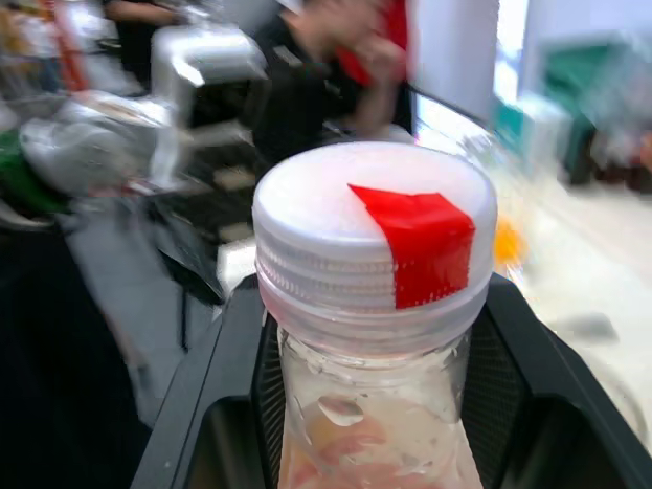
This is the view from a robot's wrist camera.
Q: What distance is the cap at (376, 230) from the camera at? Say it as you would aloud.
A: Five centimetres.
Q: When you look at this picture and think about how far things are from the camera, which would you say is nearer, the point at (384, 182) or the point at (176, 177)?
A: The point at (384, 182).
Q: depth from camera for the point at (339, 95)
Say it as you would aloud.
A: Twenty-nine centimetres.
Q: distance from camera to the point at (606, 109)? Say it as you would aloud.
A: Forty-nine centimetres.
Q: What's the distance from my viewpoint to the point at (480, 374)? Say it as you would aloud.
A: Seven centimetres.
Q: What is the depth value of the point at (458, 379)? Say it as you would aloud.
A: Seven centimetres.
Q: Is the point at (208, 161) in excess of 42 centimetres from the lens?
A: No.
